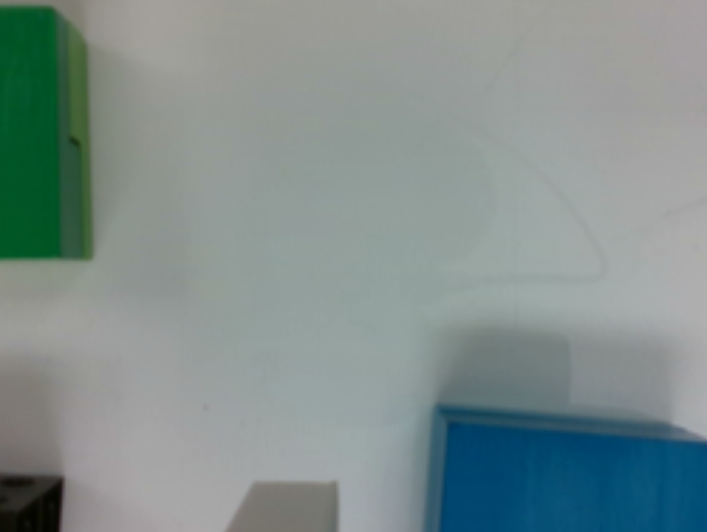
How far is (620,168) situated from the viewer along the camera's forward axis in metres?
0.244

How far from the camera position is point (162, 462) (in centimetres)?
23.8

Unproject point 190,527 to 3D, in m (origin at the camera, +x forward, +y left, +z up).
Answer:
(0.238, 0.044, -0.072)

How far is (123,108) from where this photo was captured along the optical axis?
238 millimetres

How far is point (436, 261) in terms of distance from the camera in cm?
24.2

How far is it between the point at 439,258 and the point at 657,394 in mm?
73

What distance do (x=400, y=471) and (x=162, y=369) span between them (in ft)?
0.234

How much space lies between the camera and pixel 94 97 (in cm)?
23.8

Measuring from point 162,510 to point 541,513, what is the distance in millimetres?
102

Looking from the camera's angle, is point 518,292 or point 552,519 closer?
point 552,519

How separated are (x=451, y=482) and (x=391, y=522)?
38mm

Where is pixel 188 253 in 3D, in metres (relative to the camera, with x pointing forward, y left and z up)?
(0.239, 0.045, 0.003)

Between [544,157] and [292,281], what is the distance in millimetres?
79

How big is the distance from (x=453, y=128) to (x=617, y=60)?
50mm

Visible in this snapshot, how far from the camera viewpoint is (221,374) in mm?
239

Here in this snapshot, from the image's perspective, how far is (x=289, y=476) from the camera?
24.0 centimetres

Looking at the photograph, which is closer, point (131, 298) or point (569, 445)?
point (569, 445)

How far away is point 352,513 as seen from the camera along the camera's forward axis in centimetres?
24.0

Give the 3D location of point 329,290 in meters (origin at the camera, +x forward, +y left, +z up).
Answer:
(0.240, 0.007, -0.007)

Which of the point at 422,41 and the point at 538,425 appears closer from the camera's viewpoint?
the point at 538,425

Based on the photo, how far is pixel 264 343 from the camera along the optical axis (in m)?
0.240
